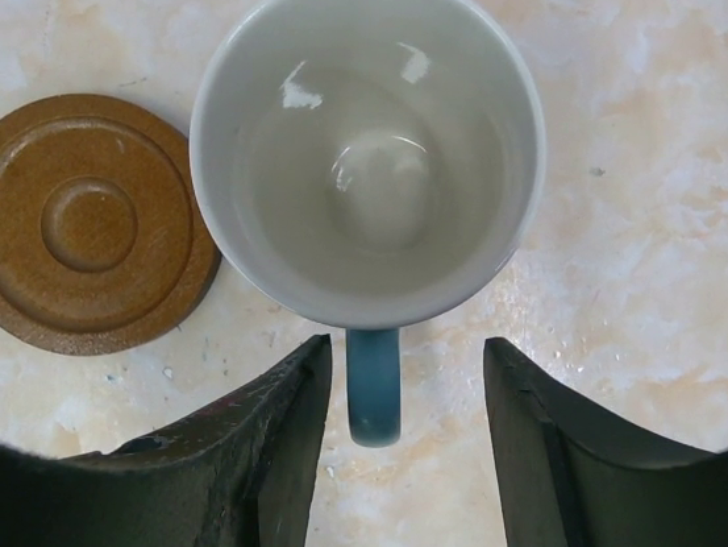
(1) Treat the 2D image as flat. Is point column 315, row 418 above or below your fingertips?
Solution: below
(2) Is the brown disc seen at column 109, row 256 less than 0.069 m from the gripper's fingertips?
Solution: no
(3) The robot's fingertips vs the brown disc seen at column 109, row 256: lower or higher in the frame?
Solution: lower
